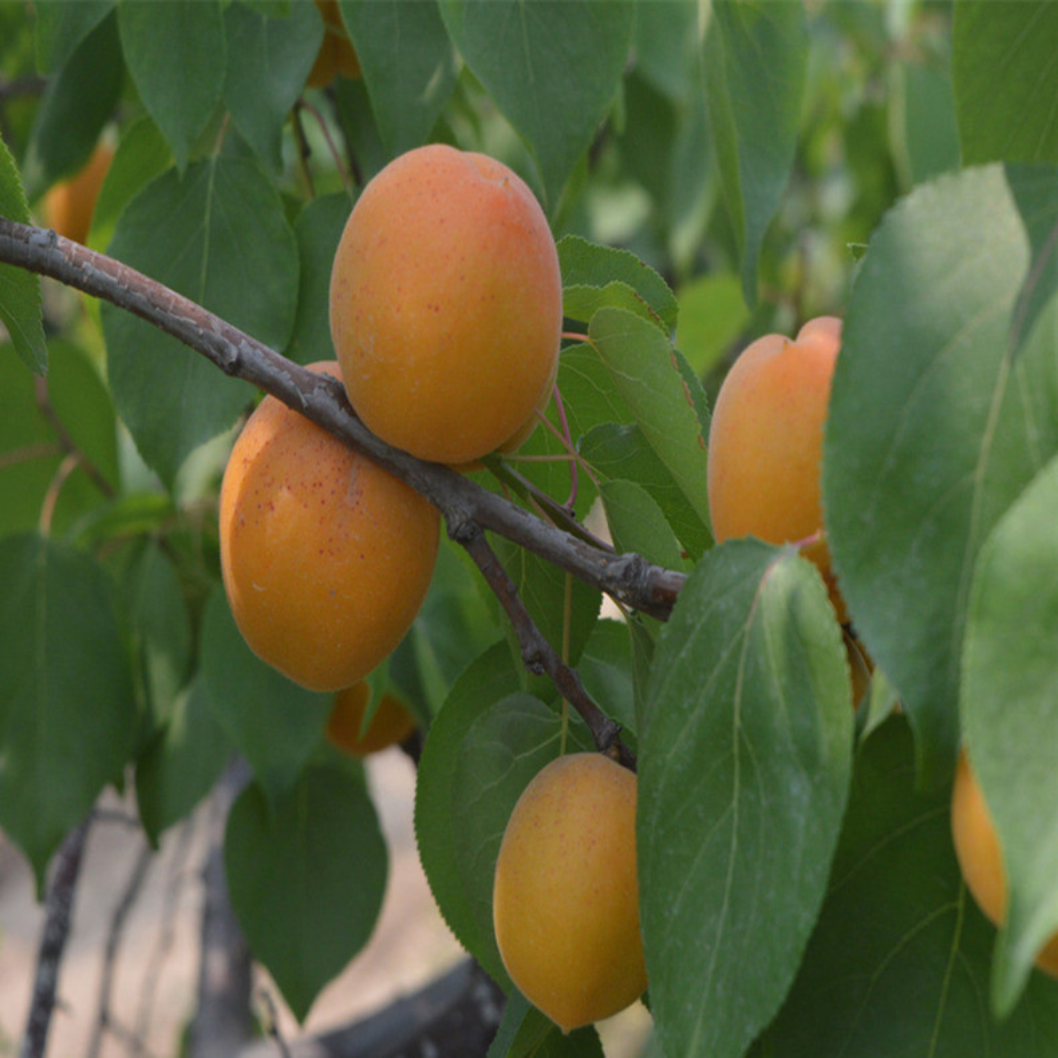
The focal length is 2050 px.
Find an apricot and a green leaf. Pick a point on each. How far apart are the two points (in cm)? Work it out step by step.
Apricot: pixel (319, 549), depth ≈ 33.6 cm
Green leaf: pixel (445, 790), depth ≈ 38.7 cm
Gap in the image plane ≈ 5.0 cm
Depth gap = 38.7 − 33.6 = 5.1 cm
Distance = √(gap in the image plane² + depth gap²) = √(5.0² + 5.1²) = 7.1 cm
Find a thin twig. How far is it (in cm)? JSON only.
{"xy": [540, 643], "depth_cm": 33.8}
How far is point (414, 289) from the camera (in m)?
0.321
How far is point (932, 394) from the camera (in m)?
0.260
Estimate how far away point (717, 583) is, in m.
0.292
